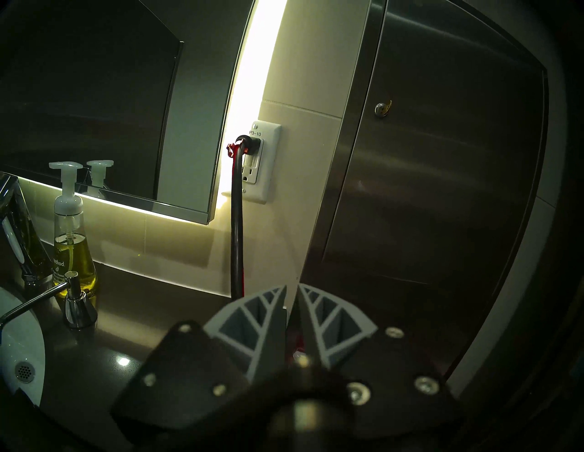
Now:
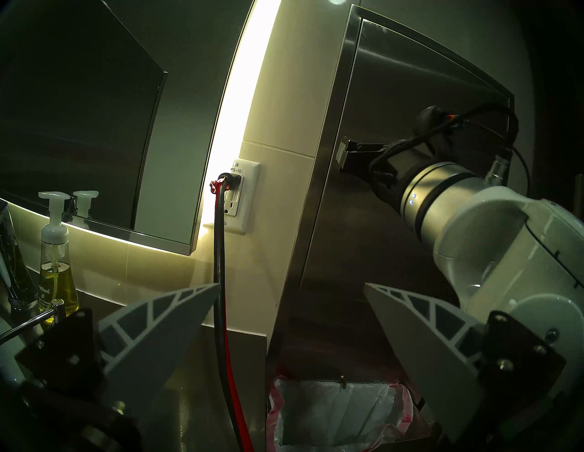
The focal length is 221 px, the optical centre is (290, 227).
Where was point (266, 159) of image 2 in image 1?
[288, 120]
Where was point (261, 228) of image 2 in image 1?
[282, 197]
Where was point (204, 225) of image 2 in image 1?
[222, 193]
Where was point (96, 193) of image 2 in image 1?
[111, 162]
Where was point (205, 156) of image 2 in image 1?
[222, 117]
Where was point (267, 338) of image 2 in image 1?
[287, 311]
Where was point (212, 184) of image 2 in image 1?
[229, 147]
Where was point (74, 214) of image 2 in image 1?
[89, 185]
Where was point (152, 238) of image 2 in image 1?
[169, 207]
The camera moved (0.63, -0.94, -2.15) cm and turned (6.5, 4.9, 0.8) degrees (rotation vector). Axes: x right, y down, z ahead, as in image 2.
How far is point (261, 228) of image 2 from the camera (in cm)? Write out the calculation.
Match in image 1: (282, 197)
Lens distortion: small
Corrected for the turn = (282, 197) rotated by (-6.5, -4.9, -0.8) degrees = (263, 222)
Shift in y = 222 − 228 = -6 px, too small to triangulate
Depth by eye ≈ 37.5 cm
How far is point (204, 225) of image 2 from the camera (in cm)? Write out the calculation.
Match in image 1: (222, 193)
Lens distortion: small
Corrected for the turn = (222, 193) rotated by (-6.5, -4.9, -0.8) degrees = (201, 219)
Shift in y = 219 − 225 = -6 px, too small to triangulate
Depth by eye ≈ 36.5 cm
